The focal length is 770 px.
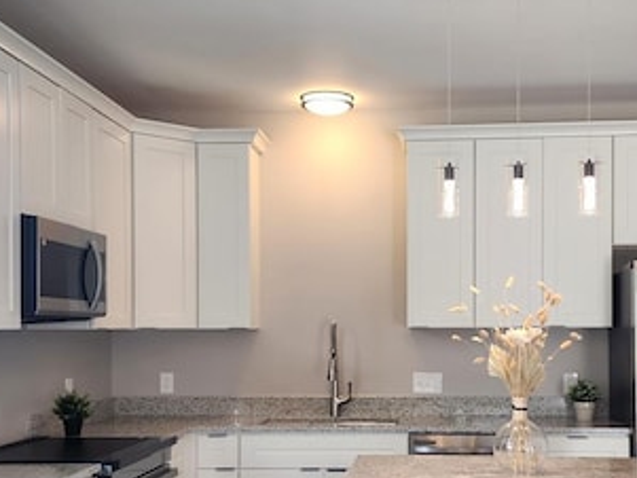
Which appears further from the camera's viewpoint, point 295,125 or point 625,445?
point 295,125

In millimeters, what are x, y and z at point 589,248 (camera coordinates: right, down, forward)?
(1538, 56, 4292)

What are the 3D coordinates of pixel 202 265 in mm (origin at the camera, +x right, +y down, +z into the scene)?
(-666, 165, 4542)

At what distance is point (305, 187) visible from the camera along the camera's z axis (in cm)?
486

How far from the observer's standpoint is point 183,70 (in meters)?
4.24

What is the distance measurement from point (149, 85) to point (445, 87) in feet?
5.45

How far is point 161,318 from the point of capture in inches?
170

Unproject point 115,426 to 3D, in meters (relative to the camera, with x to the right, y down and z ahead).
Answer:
(-1.12, 1.05, 4.29)

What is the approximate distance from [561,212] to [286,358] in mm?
1856

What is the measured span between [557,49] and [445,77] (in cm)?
65

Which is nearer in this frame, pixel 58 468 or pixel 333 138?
pixel 58 468

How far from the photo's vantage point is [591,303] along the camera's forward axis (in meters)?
4.25

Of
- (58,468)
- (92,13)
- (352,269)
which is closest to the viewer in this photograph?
(58,468)

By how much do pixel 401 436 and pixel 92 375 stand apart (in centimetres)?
184

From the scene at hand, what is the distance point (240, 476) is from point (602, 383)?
7.19 ft

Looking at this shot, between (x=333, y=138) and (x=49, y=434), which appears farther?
(x=333, y=138)

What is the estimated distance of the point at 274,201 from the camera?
16.0 feet

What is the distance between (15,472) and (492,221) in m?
2.79

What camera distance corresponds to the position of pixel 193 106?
4.91 meters

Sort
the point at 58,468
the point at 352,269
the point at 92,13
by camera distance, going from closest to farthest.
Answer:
the point at 58,468
the point at 92,13
the point at 352,269

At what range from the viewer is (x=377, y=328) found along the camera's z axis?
185 inches

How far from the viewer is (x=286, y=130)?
16.2 feet

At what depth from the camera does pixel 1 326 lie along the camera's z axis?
2.94m
